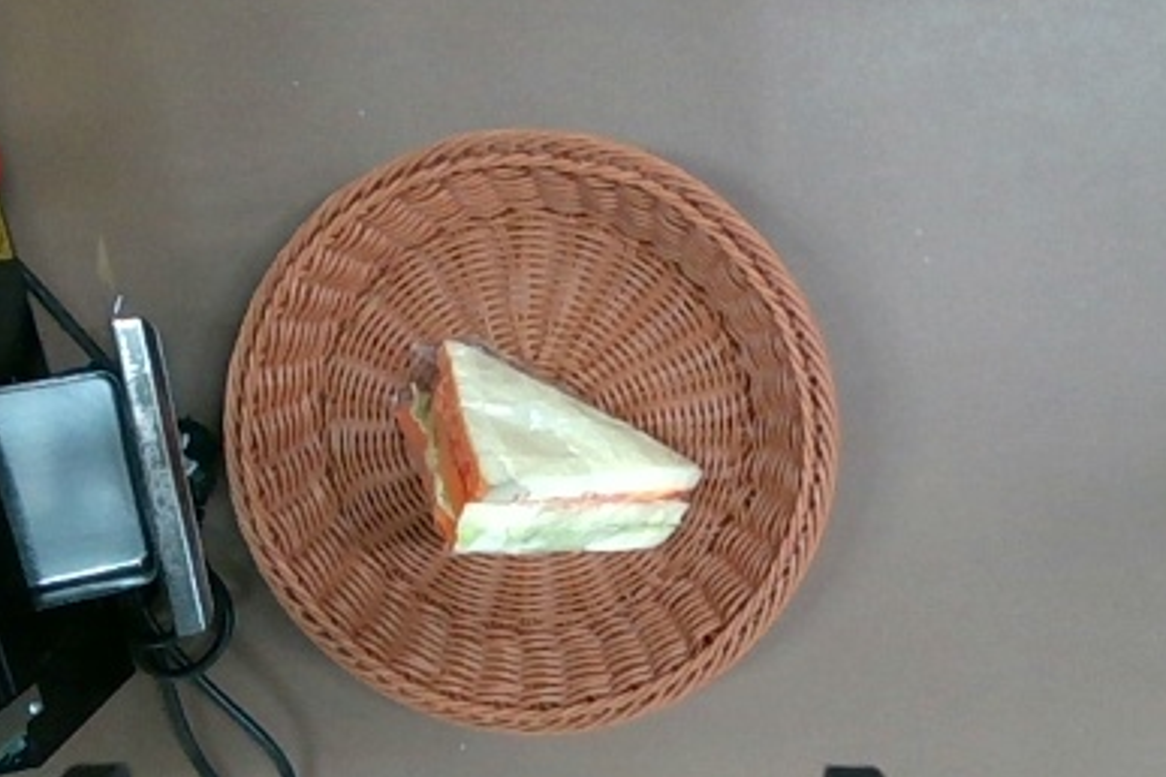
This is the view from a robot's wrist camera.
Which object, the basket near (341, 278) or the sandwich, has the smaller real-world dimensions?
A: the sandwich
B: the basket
A
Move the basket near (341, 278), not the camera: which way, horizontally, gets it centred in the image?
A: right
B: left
A
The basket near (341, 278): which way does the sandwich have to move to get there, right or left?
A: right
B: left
B
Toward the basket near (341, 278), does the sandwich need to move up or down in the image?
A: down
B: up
B
